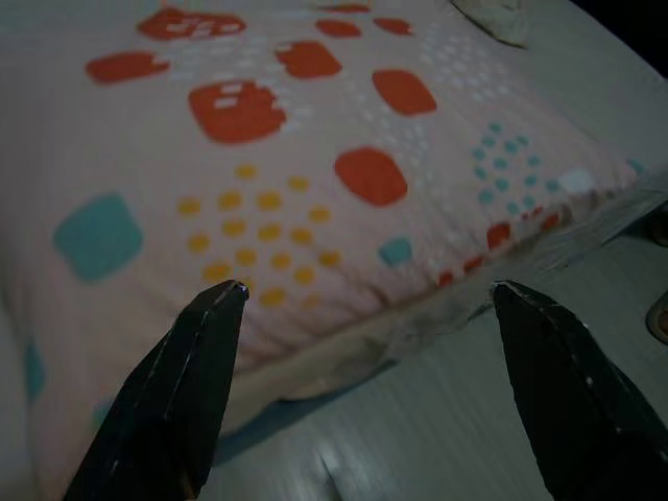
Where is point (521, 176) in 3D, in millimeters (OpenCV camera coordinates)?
(188, -76, 440)

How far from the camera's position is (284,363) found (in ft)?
1.181

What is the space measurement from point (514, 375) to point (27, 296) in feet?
1.026

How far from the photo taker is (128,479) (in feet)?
0.204

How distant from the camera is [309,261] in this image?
0.310m

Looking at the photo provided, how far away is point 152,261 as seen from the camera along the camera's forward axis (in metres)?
0.271

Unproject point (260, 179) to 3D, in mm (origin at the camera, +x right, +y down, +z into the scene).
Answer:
(-56, -52, 310)

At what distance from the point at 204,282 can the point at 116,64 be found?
186 millimetres

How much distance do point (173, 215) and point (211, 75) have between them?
13.0 cm

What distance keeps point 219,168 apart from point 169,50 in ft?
0.400

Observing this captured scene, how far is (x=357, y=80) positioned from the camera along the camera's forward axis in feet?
1.316

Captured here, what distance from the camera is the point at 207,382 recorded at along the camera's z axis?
0.084m

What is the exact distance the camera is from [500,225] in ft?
1.350

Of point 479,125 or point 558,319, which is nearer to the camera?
point 558,319

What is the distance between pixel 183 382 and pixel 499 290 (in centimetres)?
7.9

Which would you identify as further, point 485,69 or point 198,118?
point 485,69

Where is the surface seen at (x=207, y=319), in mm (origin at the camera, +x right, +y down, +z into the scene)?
(-26, 14, 86)

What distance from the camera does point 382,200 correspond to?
35.0 centimetres

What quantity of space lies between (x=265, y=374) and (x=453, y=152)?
0.267 metres

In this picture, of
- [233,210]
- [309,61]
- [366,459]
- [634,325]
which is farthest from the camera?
[634,325]

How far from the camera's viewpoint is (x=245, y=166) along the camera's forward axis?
31.0cm

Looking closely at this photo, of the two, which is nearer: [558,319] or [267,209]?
[558,319]

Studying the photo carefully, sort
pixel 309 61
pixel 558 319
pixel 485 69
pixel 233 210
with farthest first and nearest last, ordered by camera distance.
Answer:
pixel 485 69, pixel 309 61, pixel 233 210, pixel 558 319
